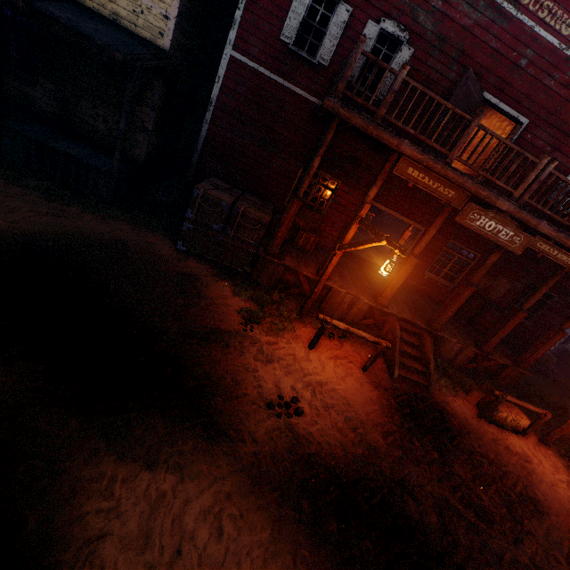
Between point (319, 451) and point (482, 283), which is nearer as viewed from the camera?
point (319, 451)

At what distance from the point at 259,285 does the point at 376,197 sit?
516 cm

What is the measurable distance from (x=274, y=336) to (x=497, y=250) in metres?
6.53

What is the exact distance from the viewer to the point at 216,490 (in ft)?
11.5

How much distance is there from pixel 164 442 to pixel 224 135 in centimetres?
863

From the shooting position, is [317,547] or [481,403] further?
[481,403]

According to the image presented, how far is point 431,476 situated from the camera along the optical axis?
523 cm

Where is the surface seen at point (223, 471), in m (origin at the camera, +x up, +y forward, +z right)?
(-2.43, 3.71, -0.81)

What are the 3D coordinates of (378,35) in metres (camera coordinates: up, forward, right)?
(6.88, 7.85, 2.56)

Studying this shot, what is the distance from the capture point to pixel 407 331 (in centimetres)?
914

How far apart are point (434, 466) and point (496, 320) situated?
23.8ft

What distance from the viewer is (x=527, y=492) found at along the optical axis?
238 inches

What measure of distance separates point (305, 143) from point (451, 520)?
9686 mm

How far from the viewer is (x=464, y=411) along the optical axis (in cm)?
761

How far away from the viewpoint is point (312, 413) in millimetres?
5203

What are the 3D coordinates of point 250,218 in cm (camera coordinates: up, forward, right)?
(179, 767, -92)

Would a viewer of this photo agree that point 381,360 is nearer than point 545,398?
Yes

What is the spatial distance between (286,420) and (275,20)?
9.93 metres

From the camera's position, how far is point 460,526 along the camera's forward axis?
464 centimetres

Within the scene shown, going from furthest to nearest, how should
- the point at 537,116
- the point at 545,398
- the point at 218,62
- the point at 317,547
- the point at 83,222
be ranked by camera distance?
1. the point at 218,62
2. the point at 545,398
3. the point at 537,116
4. the point at 83,222
5. the point at 317,547

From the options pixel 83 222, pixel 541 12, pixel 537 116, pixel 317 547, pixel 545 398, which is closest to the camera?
pixel 317 547

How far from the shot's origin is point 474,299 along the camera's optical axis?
430 inches

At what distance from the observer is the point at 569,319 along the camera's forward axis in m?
8.80
